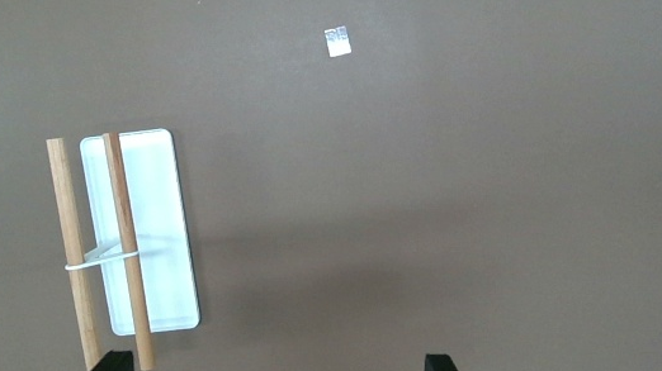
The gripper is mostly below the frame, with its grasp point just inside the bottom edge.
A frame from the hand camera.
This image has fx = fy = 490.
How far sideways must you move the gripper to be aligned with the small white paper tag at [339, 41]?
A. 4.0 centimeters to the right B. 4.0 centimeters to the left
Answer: A
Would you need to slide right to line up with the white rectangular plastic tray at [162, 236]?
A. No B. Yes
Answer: A
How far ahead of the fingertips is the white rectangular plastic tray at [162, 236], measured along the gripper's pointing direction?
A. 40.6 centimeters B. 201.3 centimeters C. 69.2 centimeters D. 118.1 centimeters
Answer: A
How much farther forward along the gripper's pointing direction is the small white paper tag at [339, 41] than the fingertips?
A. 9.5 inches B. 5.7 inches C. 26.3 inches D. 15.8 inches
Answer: D
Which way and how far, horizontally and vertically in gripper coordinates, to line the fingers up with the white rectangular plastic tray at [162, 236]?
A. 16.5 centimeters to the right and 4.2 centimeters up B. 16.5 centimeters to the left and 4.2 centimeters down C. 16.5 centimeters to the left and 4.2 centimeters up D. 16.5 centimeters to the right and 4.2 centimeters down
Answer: B
